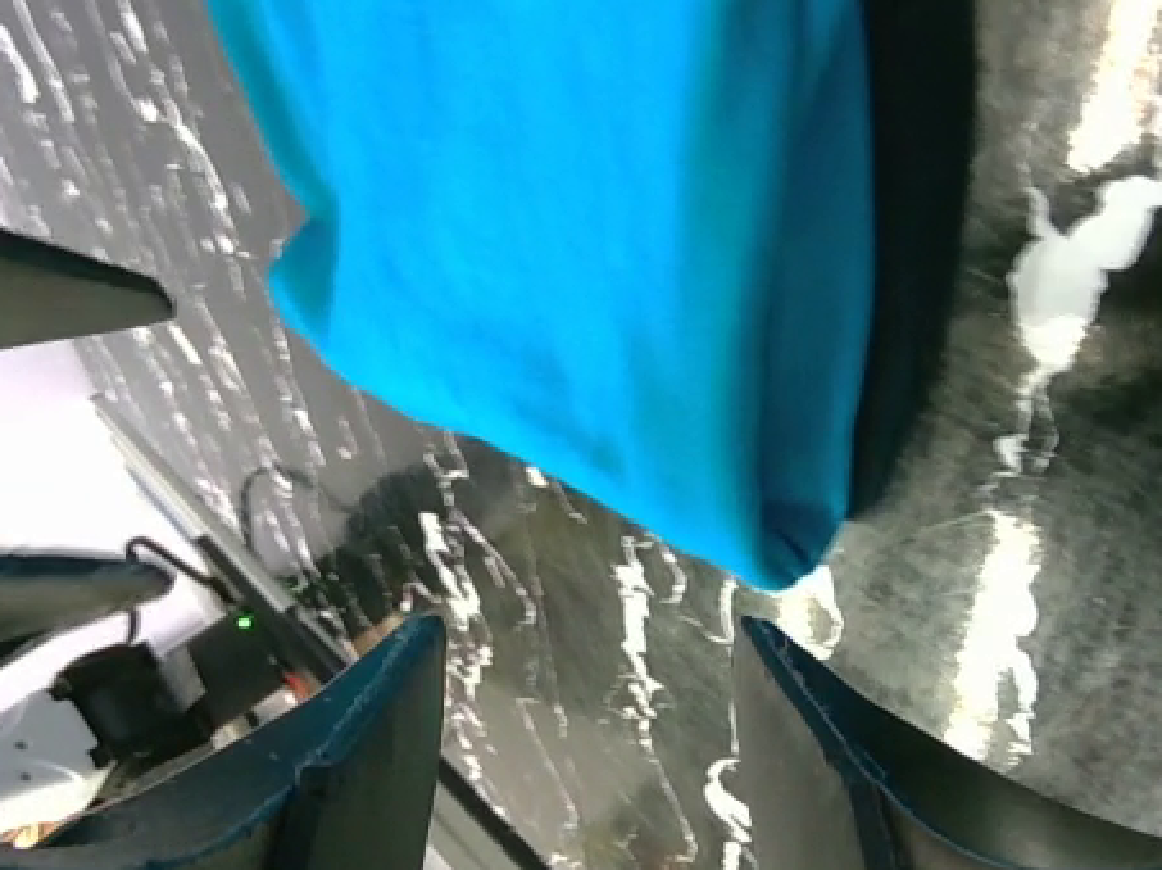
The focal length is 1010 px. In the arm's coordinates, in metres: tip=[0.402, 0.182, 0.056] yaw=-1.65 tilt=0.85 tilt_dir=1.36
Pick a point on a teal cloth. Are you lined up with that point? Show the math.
Teal cloth: at (563, 106)
Where the gripper would land, going straight down: (692, 559)
Error right in the image ≈ -0.030 m
Error up in the image ≈ 0.063 m
Image right, in the arm's axes = (cos(yaw), sin(yaw)) = (cos(-1.65), sin(-1.65)) = (-0.079, -0.997)
Image up, in the arm's axes = (-sin(yaw), cos(yaw)) = (0.997, -0.079)
Move = error right × image right + error up × image up = -0.030 × (-0.079, -0.997) + 0.063 × (0.997, -0.079) = (0.065, 0.025) m
Goal = tip + move = (0.402, 0.182) + (0.065, 0.025) = (0.467, 0.207) m
Distance to move = √(0.065² + 0.025²) = 0.070 m
Lined up (within 0.02 m)? 0.070 ≥ 0.02, so no
